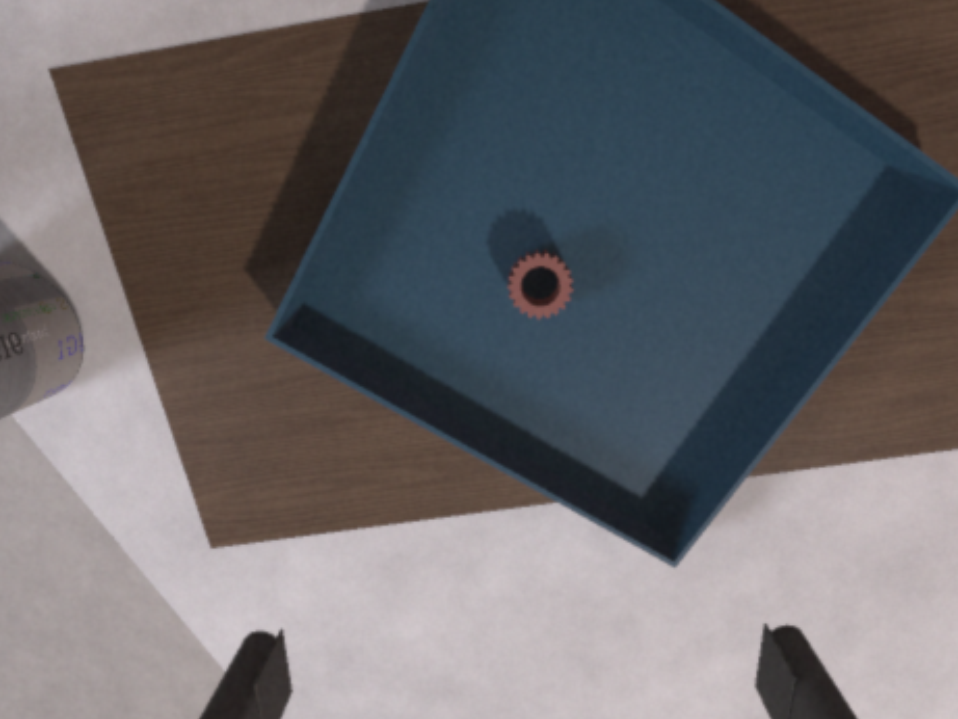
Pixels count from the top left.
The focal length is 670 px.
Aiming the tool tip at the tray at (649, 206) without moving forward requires 5.9 cm right and 7.7 cm up.
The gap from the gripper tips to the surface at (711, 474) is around 21.8 cm.
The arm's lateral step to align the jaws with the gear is 1.1 cm right.
